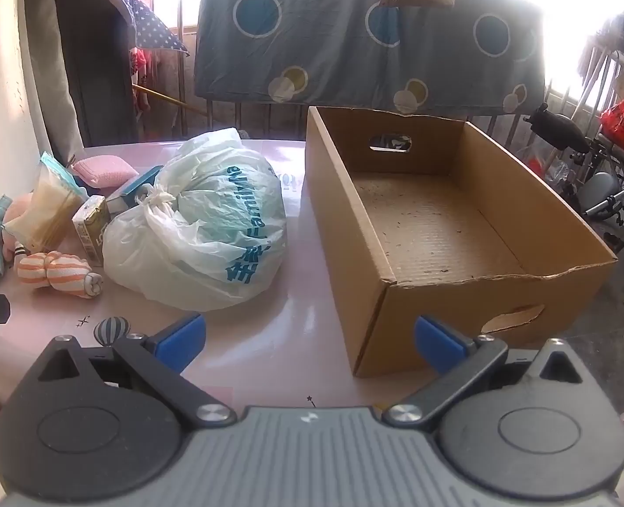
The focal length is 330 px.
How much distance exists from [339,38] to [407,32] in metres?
0.313

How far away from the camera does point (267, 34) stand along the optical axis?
3.965ft

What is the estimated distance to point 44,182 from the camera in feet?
0.967

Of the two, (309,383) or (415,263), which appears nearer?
(309,383)

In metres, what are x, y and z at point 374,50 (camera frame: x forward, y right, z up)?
(1.253, 0.285, 0.911)

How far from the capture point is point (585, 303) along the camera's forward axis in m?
0.267

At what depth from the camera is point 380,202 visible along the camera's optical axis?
1.616 ft

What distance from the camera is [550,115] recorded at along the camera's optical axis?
3.202 feet

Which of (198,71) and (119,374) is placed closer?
(119,374)

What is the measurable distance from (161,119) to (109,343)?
1.560 metres

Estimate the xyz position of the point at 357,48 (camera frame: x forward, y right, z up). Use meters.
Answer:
(1.253, 0.205, 0.917)

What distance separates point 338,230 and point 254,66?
1.341 metres

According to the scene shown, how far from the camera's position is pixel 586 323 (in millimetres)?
320

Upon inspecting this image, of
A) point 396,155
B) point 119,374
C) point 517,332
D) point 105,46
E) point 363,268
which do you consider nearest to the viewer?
point 119,374

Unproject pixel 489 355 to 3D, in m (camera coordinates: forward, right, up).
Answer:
(0.076, 0.048, -0.028)

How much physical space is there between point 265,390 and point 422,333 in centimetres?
17.9

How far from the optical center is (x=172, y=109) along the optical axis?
1.463 m

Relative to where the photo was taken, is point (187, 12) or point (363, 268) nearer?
point (363, 268)

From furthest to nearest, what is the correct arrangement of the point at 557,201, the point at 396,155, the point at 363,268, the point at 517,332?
the point at 396,155, the point at 557,201, the point at 517,332, the point at 363,268

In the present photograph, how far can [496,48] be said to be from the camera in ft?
3.820

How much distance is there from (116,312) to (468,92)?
1.674 metres

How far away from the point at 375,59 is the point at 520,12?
828 millimetres

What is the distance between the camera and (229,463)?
44 millimetres
